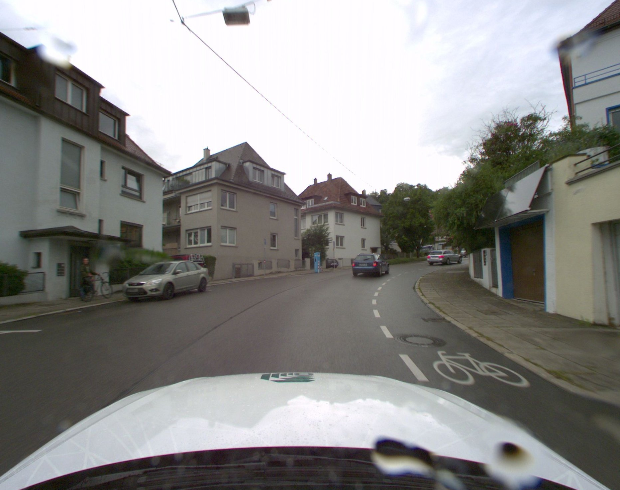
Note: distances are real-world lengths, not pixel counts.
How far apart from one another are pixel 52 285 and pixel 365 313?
11.9 m

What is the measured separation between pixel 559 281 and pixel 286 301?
6.85 meters

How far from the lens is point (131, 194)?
17.5m

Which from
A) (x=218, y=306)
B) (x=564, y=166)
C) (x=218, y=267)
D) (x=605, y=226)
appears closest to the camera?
(x=605, y=226)

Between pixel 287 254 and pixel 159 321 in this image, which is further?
pixel 287 254

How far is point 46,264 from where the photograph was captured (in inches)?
451

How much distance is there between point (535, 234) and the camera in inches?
376

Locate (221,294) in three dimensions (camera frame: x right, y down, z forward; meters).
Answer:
(-3.61, 1.97, 12.61)

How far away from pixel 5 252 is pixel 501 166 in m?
18.5

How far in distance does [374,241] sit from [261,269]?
2388 centimetres

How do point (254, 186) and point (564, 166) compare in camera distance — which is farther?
point (254, 186)

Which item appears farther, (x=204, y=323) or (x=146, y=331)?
(x=204, y=323)

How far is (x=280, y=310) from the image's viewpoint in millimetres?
8568

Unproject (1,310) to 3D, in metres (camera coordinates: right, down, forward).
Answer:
(-9.77, 2.04, 9.30)

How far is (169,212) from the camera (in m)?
31.8

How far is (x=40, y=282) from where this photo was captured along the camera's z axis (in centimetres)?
1147

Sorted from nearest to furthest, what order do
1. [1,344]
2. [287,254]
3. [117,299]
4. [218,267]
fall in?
[1,344]
[117,299]
[218,267]
[287,254]

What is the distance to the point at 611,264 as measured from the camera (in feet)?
23.0

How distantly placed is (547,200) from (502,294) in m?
3.71

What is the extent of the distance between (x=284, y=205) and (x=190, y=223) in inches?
395

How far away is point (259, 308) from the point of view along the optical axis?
8827 mm

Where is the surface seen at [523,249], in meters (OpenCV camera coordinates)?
(6.29, 0.16, 10.27)

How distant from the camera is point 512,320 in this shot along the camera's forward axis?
23.9ft
